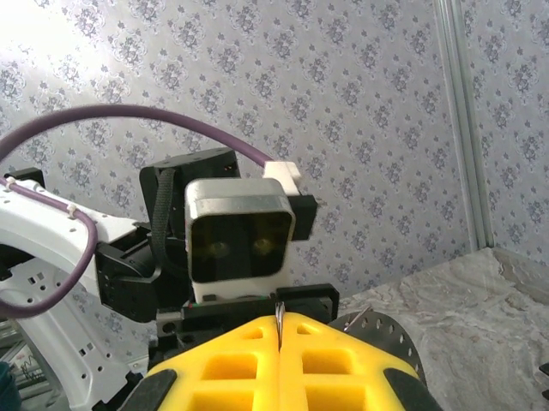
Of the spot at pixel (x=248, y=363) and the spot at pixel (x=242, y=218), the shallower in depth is the spot at pixel (x=248, y=363).
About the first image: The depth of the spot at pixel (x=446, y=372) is 48 centimeters.
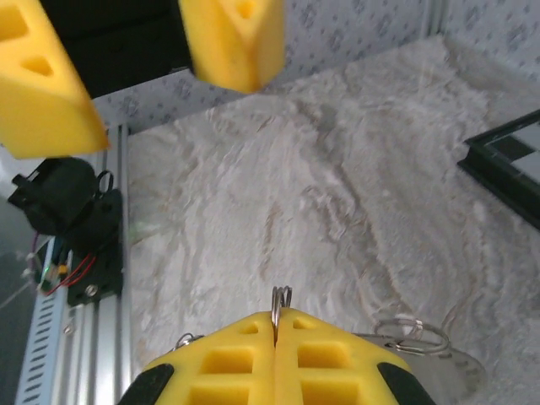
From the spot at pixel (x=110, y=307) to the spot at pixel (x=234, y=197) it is 22 centimeters.
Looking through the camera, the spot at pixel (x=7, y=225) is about 55 centimeters away.
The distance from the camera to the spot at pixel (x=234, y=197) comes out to 50 centimeters.
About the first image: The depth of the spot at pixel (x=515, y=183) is 69 centimeters.
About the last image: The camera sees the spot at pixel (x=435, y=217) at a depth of 42 centimeters.
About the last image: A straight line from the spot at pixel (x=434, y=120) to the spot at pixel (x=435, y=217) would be 20 centimeters long.
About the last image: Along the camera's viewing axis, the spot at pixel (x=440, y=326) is 33 centimeters out.
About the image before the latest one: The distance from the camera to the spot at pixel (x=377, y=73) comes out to 72 centimeters.
